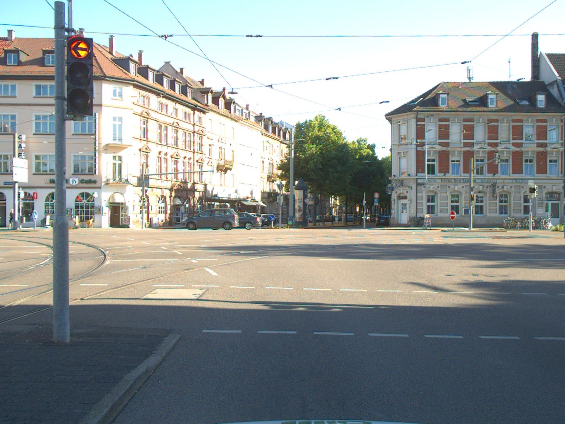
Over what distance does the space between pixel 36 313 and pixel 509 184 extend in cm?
5626

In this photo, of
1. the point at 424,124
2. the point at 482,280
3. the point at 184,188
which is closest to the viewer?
the point at 482,280

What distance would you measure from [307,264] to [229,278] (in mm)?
3552

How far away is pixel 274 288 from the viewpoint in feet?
34.9

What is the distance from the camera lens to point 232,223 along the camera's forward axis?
146 ft

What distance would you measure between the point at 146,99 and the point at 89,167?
386 inches

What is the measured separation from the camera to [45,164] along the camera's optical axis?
191 feet

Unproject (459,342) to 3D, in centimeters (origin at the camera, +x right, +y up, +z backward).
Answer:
(209, -147, -669)

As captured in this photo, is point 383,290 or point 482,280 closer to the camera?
point 383,290

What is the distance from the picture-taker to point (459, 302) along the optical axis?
9428 mm

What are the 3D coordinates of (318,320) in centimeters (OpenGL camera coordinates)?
(50, -142, -784)

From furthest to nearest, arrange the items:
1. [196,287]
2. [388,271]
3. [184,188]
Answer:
[184,188] > [388,271] > [196,287]

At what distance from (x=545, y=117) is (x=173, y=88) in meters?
43.2

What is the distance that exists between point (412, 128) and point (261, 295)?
5064 cm

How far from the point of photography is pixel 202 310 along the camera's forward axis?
8.25 meters

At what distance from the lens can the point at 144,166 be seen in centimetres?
5811

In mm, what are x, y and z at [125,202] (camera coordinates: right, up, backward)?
(-15938, 949, -58156)

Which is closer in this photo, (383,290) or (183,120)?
(383,290)

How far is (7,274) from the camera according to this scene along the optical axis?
506 inches

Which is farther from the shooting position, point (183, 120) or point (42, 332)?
point (183, 120)

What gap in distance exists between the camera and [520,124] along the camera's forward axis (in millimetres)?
57480

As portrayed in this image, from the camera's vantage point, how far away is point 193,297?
9.31 m

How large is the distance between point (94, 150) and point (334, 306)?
174ft
